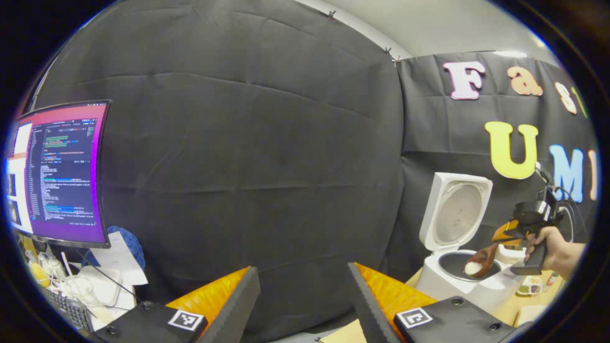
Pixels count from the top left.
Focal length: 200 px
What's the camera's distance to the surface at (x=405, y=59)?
About 117 centimeters
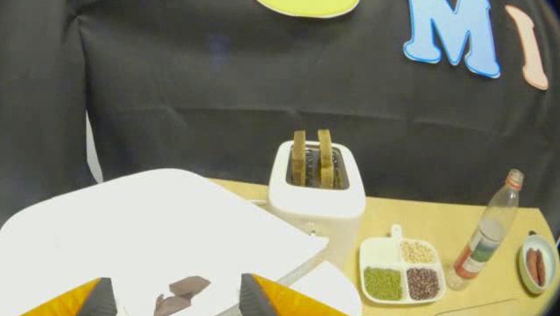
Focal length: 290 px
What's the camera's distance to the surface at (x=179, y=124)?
About 75 centimeters
